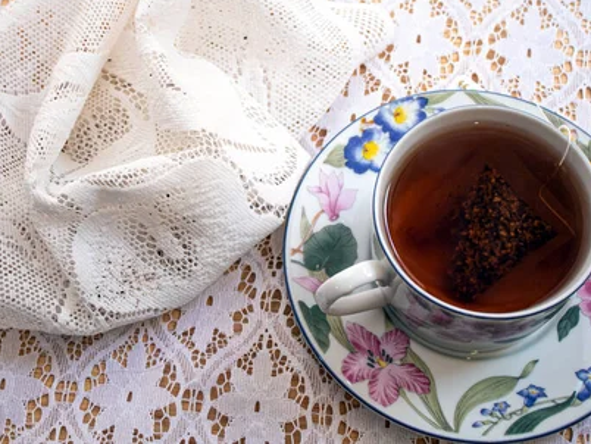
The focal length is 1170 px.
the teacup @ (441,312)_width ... 8.6 cm
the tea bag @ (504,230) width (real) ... 4.7 cm
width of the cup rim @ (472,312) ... 8.0 cm
